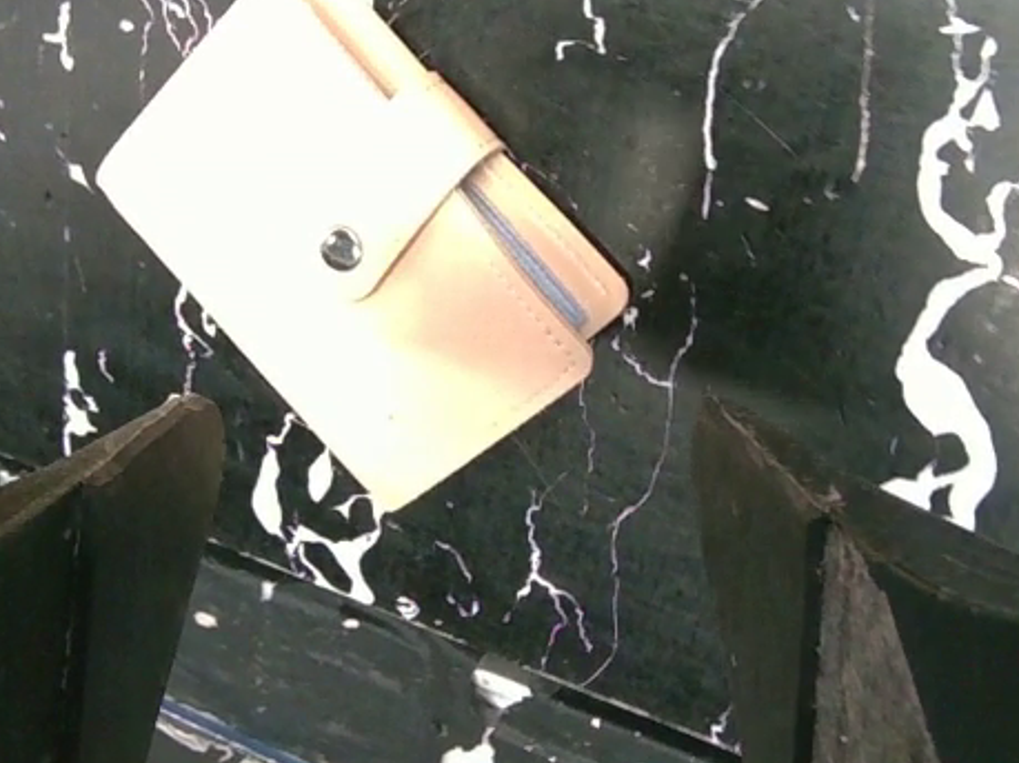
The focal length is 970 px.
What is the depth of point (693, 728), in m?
0.239
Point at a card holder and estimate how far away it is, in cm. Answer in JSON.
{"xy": [318, 185], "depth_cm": 19.9}
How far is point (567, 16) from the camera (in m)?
0.192
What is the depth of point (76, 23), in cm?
23.1
